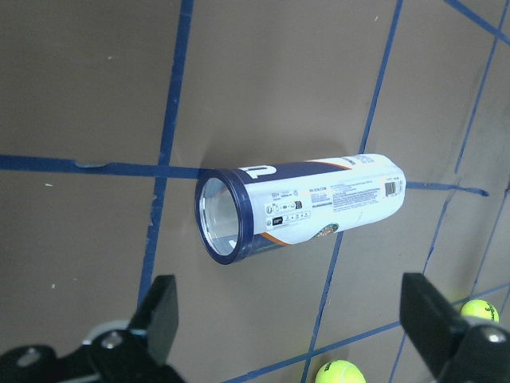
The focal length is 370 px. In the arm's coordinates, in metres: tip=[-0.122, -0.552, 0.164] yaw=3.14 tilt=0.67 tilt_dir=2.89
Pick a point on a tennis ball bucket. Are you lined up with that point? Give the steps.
Tennis ball bucket: pixel (252, 209)
Going straight down, the gripper lands at: (144, 177)
Offset right in the picture ~ 0.053 m
Offset up in the picture ~ -0.017 m
Picture right, in the arm's axes = (cos(yaw), sin(yaw)) = (cos(3.14), sin(3.14)) = (-1.000, 0.002)
Picture up, in the arm's axes = (-sin(yaw), cos(yaw)) = (-0.002, -1.000)
Move = offset right * picture right + offset up * picture up = 0.053 * (-1.000, 0.002) + (-0.017) * (-0.002, -1.000) = (-0.053, 0.017) m
New position = tip + move = (-0.122, -0.552) + (-0.053, 0.017) = (-0.175, -0.535) m
Distance to move = sqrt((-0.053)**2 + 0.017**2) = 0.056 m
Lined up (within 0.02 m)? 0.056 >= 0.02, so no
